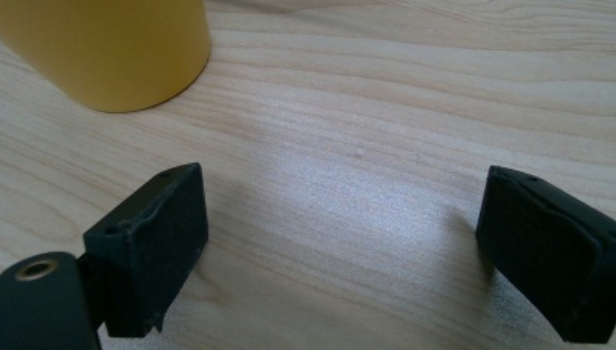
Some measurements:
The depth of the surface at (x=526, y=143) is 11 centimetres.
Relative to the camera, the surface at (x=238, y=88) sits at a depth of 13 centimetres.
From the surface at (x=242, y=168) to the surface at (x=178, y=94) it is 4 centimetres.
In this image, the depth of the surface at (x=279, y=309) is roughly 9 centimetres.
The 3D distance between the surface at (x=238, y=88) and the surface at (x=396, y=131) comes to 6 centimetres.
